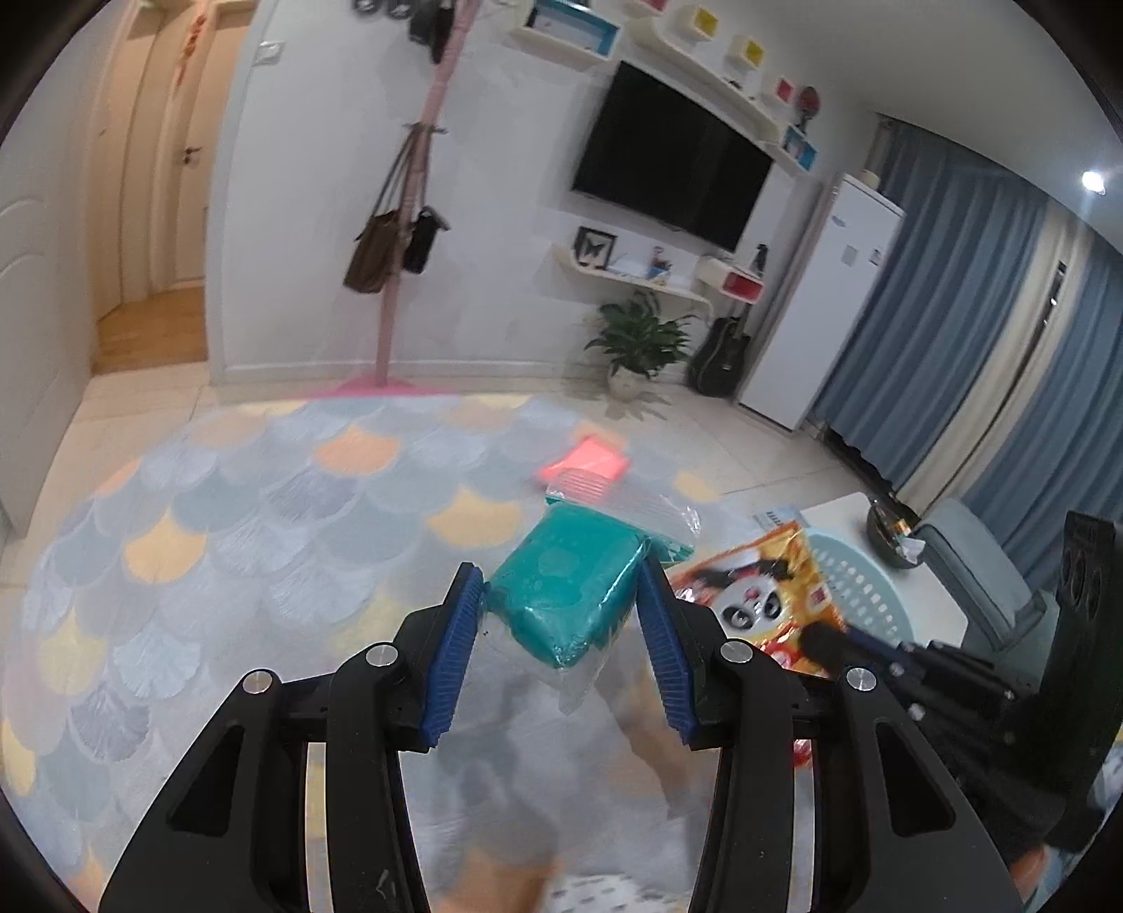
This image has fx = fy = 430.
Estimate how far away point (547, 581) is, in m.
0.12
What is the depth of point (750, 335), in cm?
252.2
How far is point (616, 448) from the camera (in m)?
0.36
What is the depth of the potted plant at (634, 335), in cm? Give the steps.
Physical size: about 40.1 cm
Endpoints: (609, 302), (661, 369)
Size in pixels = sqrt((661 - 609)^2 + (369 - 302)^2) = 85 px
Depth = focal length * physical size / size in pixels = 430 * 40.1 / 85 = 202.9 cm
